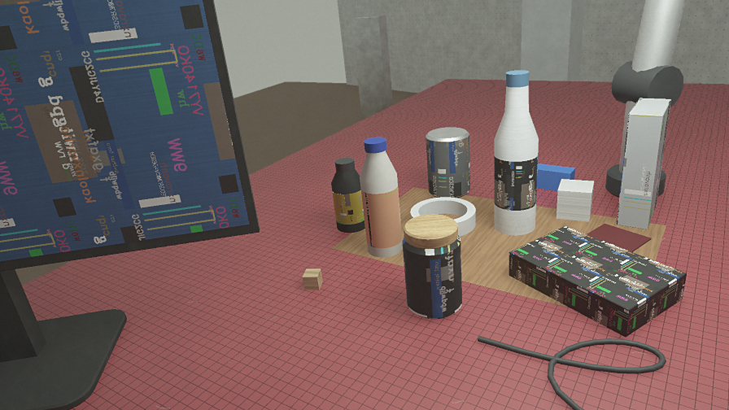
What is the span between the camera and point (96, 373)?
558 mm

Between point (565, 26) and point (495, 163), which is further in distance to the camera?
point (565, 26)

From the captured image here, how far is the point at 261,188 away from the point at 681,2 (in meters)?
0.767

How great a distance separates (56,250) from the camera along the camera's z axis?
53.9 centimetres

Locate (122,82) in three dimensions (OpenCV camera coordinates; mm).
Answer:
(-226, -114, 485)

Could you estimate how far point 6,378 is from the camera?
1.850 ft

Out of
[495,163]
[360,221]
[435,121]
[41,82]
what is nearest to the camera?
[41,82]

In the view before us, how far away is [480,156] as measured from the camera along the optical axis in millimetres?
1089

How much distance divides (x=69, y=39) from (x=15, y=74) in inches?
2.35

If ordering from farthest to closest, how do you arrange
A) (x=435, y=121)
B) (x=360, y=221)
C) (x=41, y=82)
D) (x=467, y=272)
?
(x=435, y=121), (x=360, y=221), (x=467, y=272), (x=41, y=82)

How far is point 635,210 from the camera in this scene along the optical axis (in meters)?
0.739

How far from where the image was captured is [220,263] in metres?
0.774

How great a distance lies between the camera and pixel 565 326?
1.858 ft

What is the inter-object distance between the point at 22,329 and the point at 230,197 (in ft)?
0.934

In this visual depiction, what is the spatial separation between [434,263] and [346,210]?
0.272m

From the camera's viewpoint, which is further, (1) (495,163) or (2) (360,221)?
(2) (360,221)

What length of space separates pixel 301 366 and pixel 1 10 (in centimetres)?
43.1

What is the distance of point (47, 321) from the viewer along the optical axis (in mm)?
659

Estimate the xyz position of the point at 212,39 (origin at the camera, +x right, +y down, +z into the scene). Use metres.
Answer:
(-0.141, -0.153, 0.481)

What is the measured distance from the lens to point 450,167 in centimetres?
87.7

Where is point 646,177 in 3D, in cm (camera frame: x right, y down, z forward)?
(38.7, -3.7, 71.4)

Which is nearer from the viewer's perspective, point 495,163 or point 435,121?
point 495,163

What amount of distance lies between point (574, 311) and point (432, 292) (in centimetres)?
16.4
